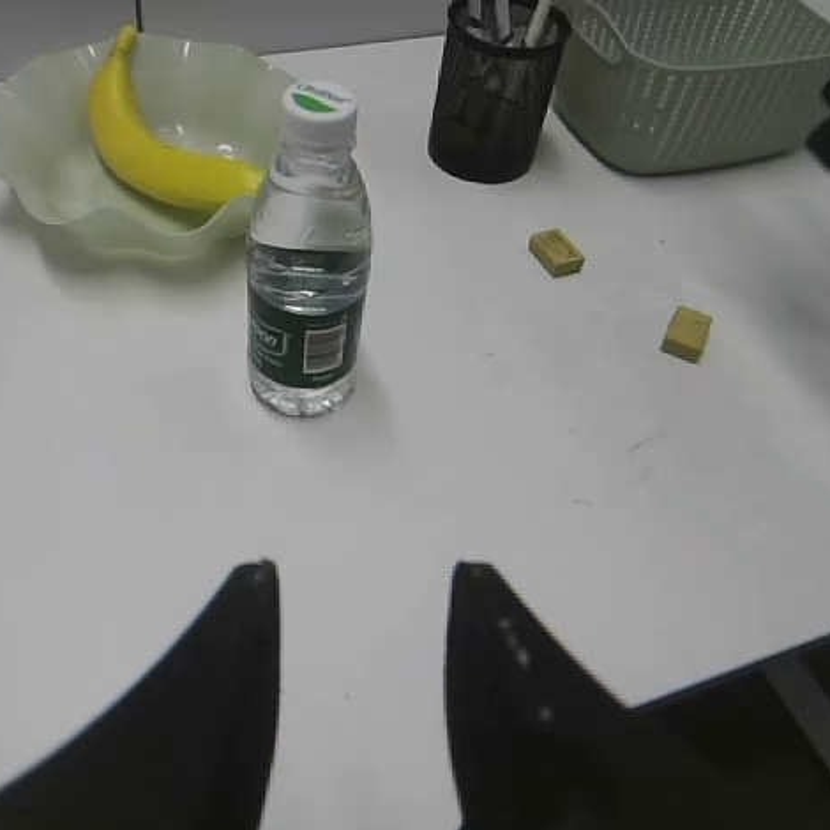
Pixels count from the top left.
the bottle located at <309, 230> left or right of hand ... Left.
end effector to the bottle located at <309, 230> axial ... 27.6 centimetres.
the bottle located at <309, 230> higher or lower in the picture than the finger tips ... Higher.
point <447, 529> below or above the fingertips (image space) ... Above.
